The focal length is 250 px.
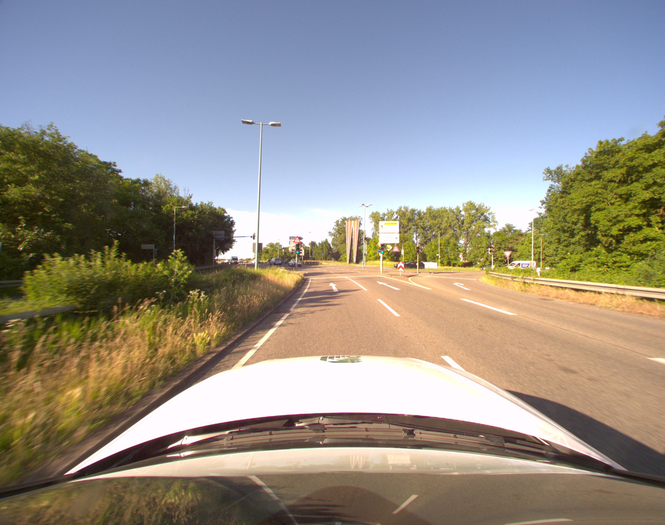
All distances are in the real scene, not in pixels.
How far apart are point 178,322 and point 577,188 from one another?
28.2 meters

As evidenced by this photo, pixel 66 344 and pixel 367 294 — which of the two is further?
pixel 367 294

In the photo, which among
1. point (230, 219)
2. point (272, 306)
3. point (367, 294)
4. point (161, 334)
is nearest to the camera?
point (161, 334)

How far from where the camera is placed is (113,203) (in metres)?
20.4

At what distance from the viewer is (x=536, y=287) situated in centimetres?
1184

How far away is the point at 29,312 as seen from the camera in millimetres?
3459

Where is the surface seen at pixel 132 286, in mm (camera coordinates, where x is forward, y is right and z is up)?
(5119, -4214, -518)

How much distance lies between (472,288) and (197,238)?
116 feet

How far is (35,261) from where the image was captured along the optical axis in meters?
14.0

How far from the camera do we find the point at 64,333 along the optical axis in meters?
3.09

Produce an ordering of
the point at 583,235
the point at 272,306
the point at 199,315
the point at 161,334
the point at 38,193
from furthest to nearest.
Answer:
the point at 583,235
the point at 38,193
the point at 272,306
the point at 199,315
the point at 161,334

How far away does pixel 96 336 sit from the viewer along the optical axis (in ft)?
12.1

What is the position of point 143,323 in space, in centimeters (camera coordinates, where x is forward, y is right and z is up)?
(424, -330, -106)

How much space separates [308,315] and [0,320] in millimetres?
5376

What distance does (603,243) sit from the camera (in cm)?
1981

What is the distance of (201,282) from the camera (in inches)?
278

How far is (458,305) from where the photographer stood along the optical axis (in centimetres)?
829

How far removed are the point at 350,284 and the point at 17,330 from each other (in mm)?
13719

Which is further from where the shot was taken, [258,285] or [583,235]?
[583,235]

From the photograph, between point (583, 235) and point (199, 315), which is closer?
point (199, 315)

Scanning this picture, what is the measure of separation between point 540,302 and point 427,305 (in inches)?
181

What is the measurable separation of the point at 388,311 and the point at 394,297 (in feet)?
9.42

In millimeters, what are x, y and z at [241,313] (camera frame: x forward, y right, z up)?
(6094, -2352, -1273)
